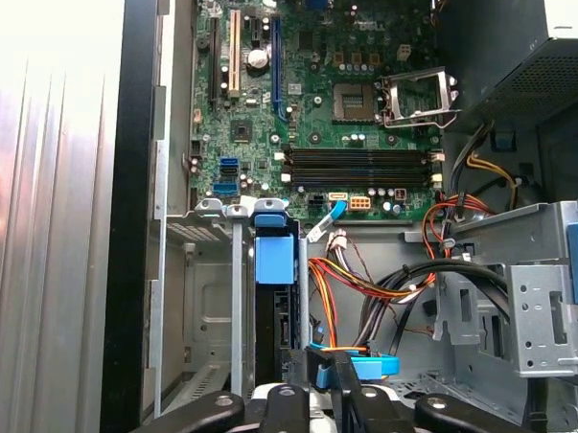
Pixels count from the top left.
I need to know which of the surface at (494, 113) and the surface at (554, 262) is farther from the camera. Answer: surface at (494, 113)
Give me the depth of the surface at (236, 330). Measure in centimeters. Leave out the unit. Answer: 20.9
Can you tell how far the surface at (262, 374) is from the camera (centimeters)? Leave out the unit. Answer: 20.7
Find the distance between the surface at (294, 181) and the camera. Measure in centimeters. Leave out the unit. Answer: 36.3
Find the real distance, not the image one, between the surface at (429, 142) and the surface at (236, 330). Measure in centimeters. Leave out the unit. Answer: 27.8
In this picture, how far from the camera is the surface at (414, 352) (centimeters)? Leave out the unit. Answer: 36.1
Does the surface at (429, 142) lie beyond 50 cm of the camera? (Y/N) Answer: N
